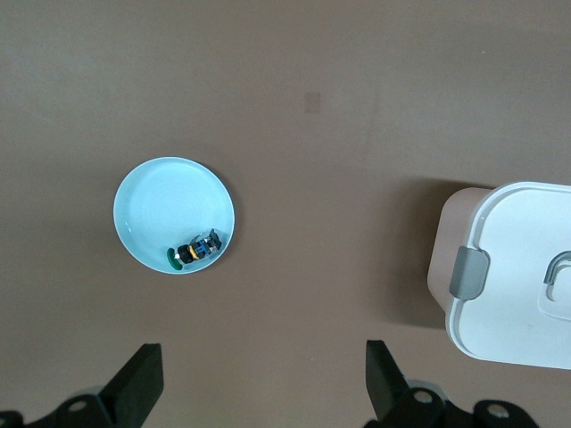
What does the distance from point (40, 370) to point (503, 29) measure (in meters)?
0.93

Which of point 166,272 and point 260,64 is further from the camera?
point 166,272

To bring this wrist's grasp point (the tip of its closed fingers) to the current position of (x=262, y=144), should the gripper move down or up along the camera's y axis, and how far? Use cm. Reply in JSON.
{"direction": "up", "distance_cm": 17.5}

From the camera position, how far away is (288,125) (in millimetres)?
524

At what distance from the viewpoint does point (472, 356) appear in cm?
44.5

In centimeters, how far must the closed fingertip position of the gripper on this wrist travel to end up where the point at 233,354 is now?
47.8

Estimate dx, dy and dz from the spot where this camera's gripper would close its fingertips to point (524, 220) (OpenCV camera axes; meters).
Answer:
(0.288, -0.059, 0.239)

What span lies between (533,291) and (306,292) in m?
0.32

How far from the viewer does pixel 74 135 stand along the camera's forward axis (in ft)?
1.71

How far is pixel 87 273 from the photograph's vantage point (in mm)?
565

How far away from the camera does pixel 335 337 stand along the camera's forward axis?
1.961ft

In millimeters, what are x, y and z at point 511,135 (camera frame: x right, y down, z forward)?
(348, -128, 534)

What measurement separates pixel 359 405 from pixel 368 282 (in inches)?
9.43

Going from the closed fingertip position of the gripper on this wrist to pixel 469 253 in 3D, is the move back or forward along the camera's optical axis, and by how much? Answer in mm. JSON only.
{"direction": "forward", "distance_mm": 248}

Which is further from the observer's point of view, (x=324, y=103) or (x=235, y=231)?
(x=235, y=231)

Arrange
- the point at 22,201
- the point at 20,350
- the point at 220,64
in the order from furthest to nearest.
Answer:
the point at 20,350, the point at 22,201, the point at 220,64

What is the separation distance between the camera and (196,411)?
0.62 meters

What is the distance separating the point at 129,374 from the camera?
0.12 metres

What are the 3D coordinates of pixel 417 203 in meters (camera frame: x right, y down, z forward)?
(0.208, -0.023, 0.553)

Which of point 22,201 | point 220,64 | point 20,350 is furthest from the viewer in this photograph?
point 20,350

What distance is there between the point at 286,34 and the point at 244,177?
8.60 inches

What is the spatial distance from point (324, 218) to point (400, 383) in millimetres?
444

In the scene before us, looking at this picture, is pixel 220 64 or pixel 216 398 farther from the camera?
pixel 216 398

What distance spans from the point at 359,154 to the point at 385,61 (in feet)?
0.46

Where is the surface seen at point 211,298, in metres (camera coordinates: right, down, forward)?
(-0.129, 0.135, 0.578)

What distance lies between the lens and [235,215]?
1.806 ft

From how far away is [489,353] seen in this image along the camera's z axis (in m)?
0.44
